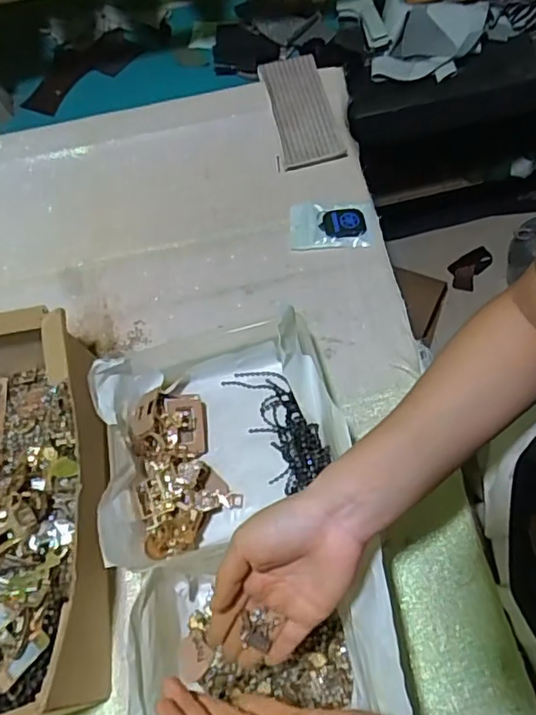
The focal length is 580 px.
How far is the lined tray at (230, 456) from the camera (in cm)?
54.3
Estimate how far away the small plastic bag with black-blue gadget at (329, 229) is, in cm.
69.8
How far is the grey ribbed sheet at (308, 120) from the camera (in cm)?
77.7
